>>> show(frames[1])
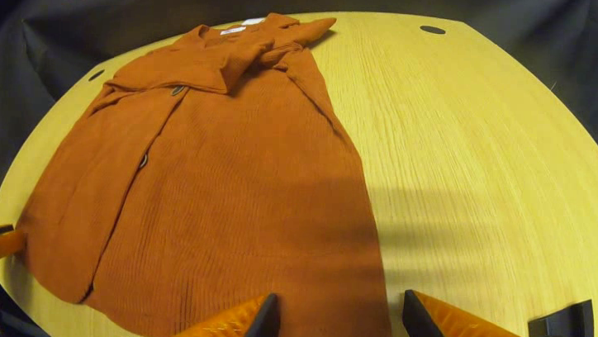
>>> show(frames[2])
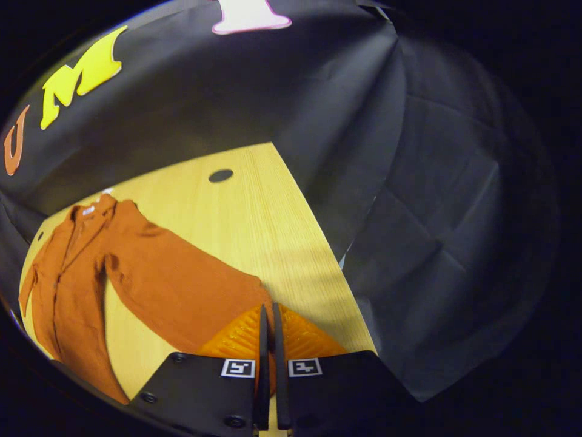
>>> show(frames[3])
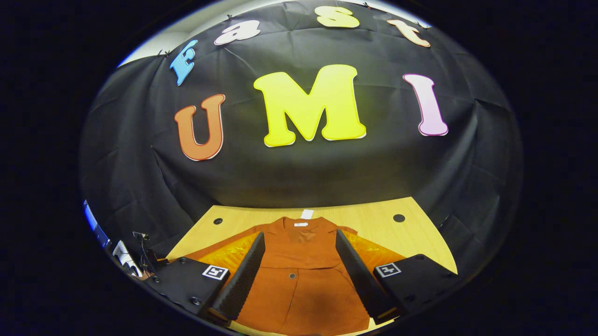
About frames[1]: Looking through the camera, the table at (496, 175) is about 17.7 centimetres away.
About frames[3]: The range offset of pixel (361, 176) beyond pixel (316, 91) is 12.8 centimetres.
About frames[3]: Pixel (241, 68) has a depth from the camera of 40.6 centimetres.
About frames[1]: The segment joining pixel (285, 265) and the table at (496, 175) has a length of 18.7 centimetres.
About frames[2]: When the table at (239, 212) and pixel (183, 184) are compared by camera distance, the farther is pixel (183, 184).
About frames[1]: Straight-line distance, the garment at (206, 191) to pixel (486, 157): 24.0 centimetres.
